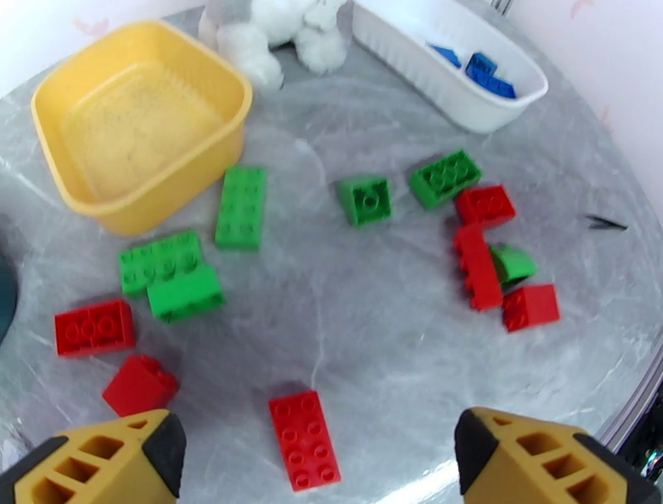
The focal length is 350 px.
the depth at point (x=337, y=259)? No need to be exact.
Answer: 26 cm.
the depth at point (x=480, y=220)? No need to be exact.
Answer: 27 cm.
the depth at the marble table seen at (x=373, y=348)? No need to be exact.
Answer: 24 cm.
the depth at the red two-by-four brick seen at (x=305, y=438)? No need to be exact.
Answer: 19 cm.
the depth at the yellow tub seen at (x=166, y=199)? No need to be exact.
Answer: 22 cm.
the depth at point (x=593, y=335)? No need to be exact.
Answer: 26 cm.
